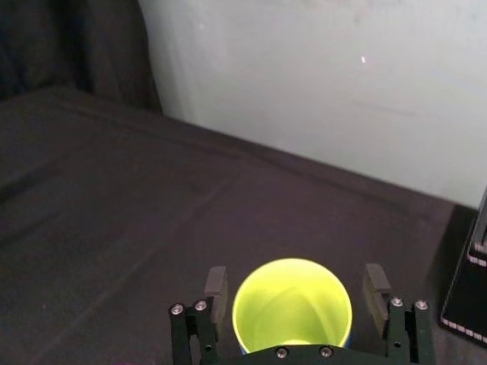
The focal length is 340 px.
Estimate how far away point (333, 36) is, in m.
0.611
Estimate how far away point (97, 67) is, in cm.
79.0
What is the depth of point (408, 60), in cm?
55.8
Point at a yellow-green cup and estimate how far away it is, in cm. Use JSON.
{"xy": [292, 302], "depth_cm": 21.6}
